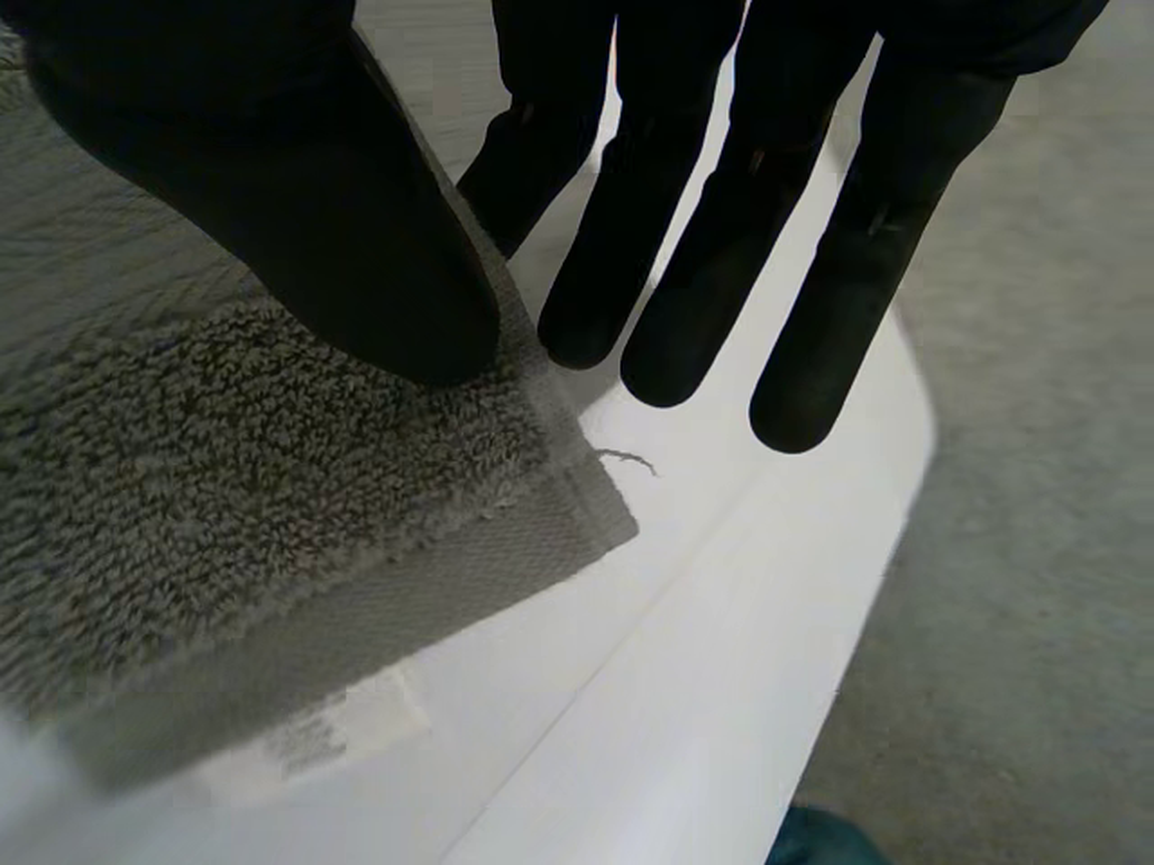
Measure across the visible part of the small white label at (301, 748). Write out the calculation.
Real size ≈ 5.5 cm
Opposite edges: (211, 791), (412, 696)
Size in pixels = √((412 − 211)² + (791 − 696)²) = 222 px
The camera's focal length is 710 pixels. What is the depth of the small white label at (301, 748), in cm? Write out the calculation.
Depth = focal length × real size ÷ size in pixels = 710 × 5.5 ÷ 222 = 17.6 cm
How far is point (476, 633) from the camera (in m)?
0.224
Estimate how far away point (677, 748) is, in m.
0.279
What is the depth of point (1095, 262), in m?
0.541
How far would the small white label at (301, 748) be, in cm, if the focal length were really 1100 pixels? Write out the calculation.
Depth = focal length × real size ÷ size in pixels = 1100 × 5.5 ÷ 222 = 27.3 cm
